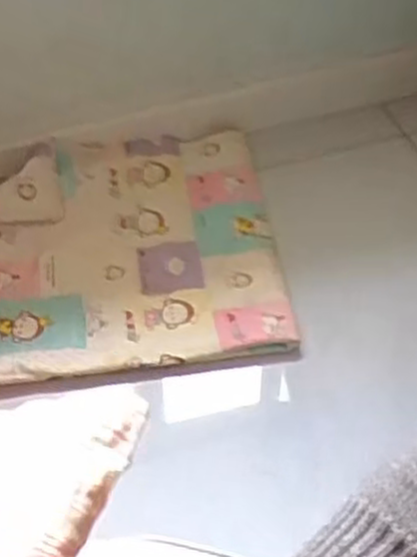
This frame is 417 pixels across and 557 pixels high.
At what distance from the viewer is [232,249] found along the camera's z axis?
1210 millimetres

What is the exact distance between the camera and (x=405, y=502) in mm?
332

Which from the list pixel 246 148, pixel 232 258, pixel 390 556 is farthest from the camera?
pixel 246 148

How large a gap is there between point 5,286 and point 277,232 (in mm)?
423

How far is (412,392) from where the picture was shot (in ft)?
4.718

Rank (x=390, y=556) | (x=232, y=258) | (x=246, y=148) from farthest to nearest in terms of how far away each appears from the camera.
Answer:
(x=246, y=148) > (x=232, y=258) > (x=390, y=556)

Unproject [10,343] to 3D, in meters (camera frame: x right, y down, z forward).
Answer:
(-0.276, 0.092, 1.081)

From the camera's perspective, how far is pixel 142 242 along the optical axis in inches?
48.01

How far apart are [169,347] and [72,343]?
138mm

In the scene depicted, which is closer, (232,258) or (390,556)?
(390,556)

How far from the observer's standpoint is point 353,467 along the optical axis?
147.5cm

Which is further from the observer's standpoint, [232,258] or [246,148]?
[246,148]

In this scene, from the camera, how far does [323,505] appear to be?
1496 mm

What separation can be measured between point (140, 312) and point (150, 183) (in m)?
0.251

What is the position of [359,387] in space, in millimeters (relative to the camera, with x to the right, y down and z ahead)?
(273, 199, 1410)

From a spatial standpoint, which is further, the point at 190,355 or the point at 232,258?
the point at 232,258

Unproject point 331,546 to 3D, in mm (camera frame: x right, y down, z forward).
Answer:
(55, 118, 333)

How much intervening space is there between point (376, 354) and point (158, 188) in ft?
1.573

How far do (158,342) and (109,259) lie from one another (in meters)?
0.186

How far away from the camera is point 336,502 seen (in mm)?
1493

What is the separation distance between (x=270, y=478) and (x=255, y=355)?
0.484m

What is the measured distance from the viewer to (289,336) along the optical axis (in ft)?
3.555

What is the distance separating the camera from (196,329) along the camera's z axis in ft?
3.574
